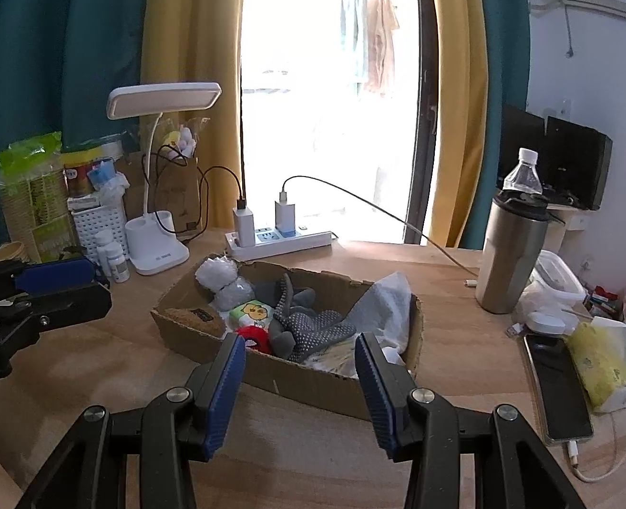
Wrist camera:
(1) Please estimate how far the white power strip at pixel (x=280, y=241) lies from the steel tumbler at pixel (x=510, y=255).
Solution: approx. 36.8 cm
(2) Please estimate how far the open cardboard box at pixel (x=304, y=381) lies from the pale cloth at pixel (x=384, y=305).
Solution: approx. 12.1 cm
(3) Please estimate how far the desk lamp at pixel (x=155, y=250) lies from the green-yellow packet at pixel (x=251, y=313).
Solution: approx. 27.2 cm
